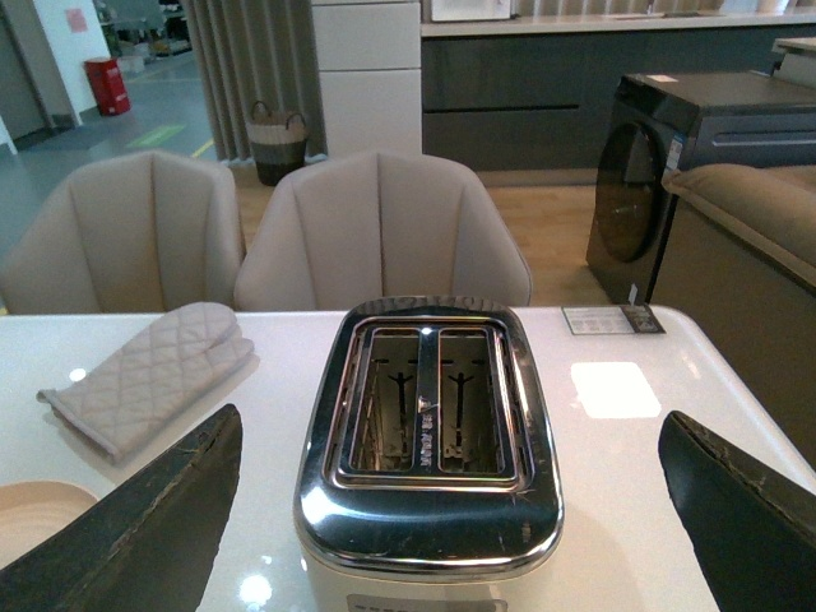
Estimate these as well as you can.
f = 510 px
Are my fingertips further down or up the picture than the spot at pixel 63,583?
up
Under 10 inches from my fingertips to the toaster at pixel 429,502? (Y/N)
Y
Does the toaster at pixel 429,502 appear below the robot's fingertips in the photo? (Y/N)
Y
